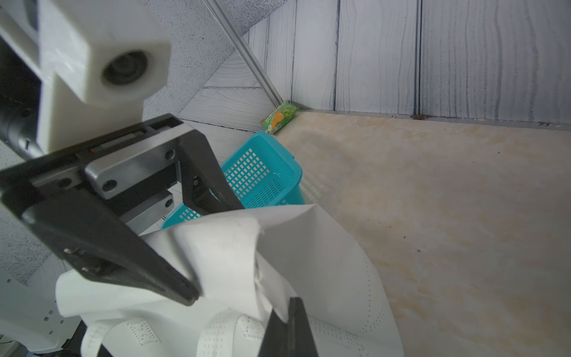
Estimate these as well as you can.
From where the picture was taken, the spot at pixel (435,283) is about 0.220 m away.
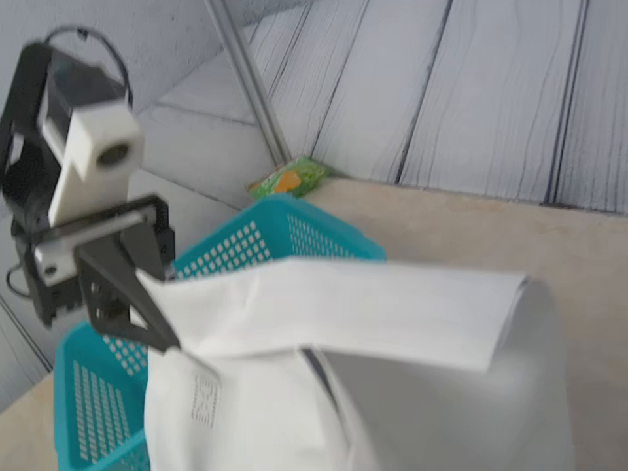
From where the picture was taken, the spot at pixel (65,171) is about 0.223 m away.
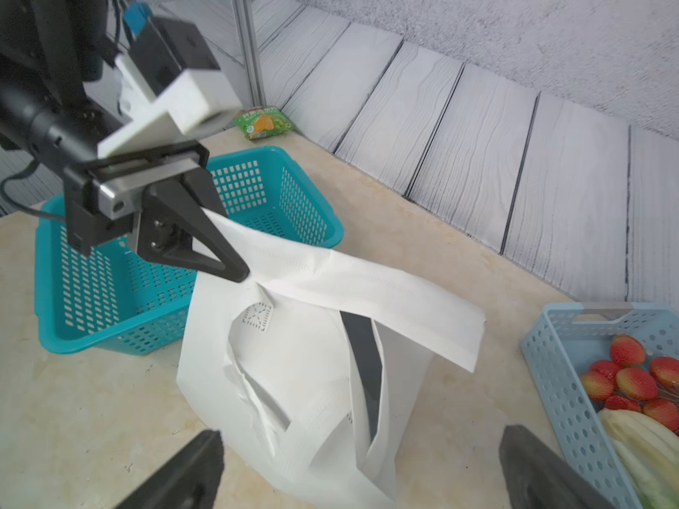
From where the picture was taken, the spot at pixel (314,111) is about 0.695 m away.
